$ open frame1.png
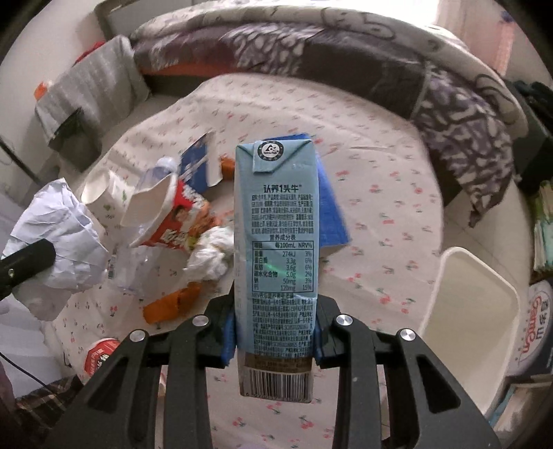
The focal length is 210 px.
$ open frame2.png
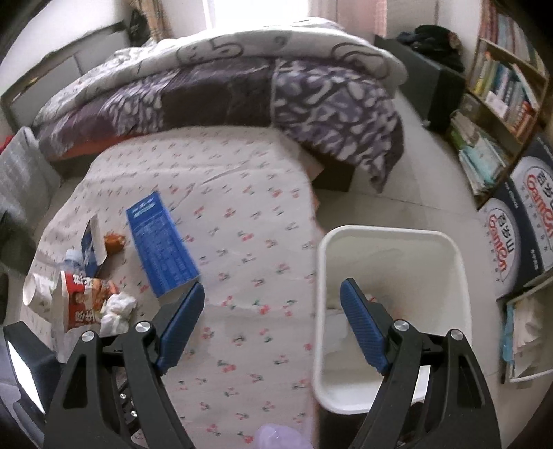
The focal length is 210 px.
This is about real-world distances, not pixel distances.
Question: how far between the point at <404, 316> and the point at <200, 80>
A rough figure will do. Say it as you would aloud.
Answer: Sixty-four centimetres

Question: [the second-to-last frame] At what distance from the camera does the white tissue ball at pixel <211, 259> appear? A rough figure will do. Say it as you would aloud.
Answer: Eighteen centimetres

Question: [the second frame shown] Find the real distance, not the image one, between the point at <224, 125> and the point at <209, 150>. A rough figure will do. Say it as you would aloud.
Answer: Nine centimetres

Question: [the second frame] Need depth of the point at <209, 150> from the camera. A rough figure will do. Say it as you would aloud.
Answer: Thirty-three centimetres

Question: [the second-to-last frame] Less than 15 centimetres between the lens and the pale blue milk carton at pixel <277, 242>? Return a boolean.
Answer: True

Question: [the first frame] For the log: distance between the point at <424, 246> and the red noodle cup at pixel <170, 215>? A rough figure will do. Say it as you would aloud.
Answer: Twenty-six centimetres

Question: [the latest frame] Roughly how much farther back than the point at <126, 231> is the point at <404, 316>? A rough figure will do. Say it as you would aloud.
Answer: Eight centimetres

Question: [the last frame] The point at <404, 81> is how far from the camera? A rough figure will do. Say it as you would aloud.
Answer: Thirty-seven centimetres

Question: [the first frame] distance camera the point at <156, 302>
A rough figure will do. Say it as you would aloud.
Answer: Nineteen centimetres

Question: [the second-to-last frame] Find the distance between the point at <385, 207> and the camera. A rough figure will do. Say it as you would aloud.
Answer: Twenty-two centimetres

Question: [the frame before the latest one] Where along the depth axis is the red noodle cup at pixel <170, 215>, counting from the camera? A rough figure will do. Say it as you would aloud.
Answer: Sixteen centimetres

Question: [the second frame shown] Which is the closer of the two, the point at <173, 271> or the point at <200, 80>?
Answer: The point at <173, 271>

